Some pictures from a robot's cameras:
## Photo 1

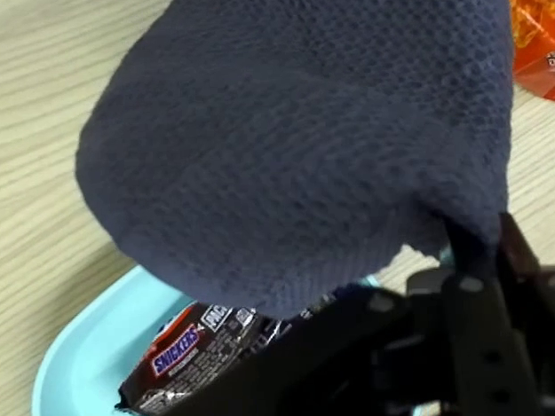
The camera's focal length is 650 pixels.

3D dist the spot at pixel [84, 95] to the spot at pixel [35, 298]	10.8cm
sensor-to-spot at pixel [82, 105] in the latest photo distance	34.1cm
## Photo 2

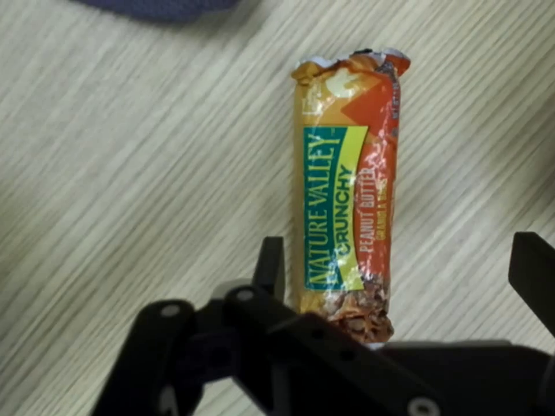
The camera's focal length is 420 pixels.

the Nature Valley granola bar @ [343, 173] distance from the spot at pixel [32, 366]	16.5cm
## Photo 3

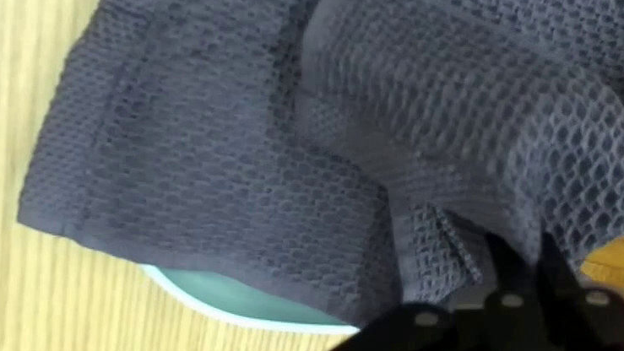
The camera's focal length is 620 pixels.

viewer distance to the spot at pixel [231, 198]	23.0cm
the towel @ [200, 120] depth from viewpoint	21.9cm
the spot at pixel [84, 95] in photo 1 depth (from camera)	34.1cm
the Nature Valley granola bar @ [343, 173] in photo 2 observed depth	16.1cm
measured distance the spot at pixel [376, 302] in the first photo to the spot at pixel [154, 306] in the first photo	26.3cm
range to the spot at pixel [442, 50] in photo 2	17.9cm
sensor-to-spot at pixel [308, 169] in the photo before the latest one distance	16.3cm
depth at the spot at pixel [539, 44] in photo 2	17.9cm
